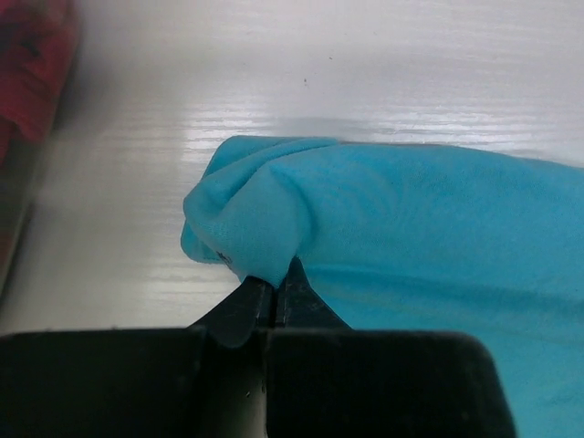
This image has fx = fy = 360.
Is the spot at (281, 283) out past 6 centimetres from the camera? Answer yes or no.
yes
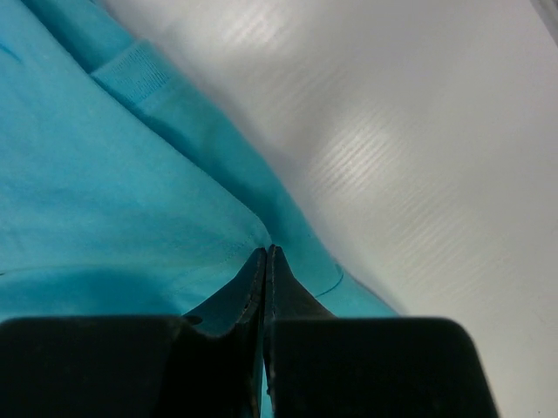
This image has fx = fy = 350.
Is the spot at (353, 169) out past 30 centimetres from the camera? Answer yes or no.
no
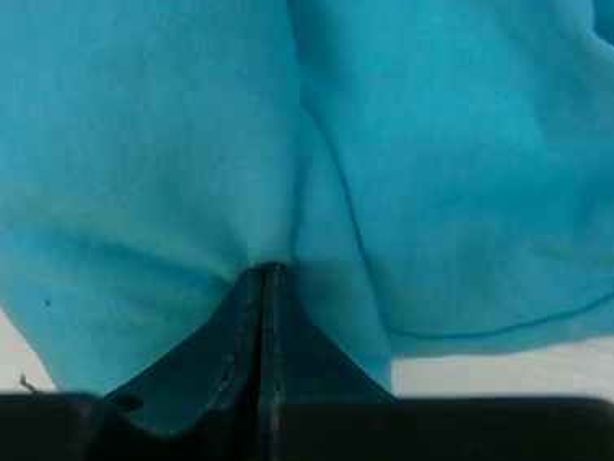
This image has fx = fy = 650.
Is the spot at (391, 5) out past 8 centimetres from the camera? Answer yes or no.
yes
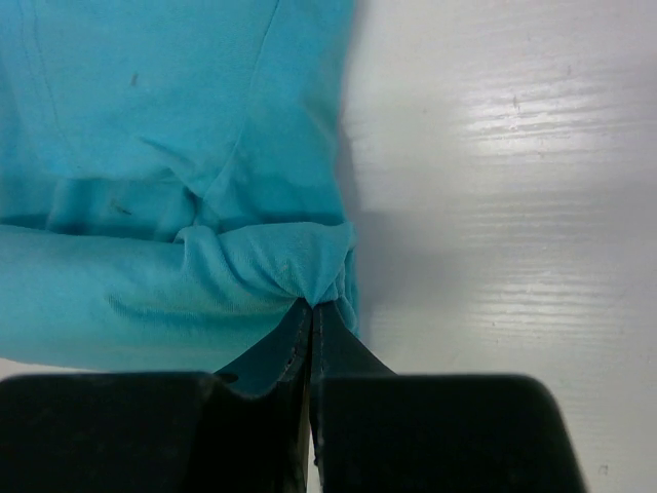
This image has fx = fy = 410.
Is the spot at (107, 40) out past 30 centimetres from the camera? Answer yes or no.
no
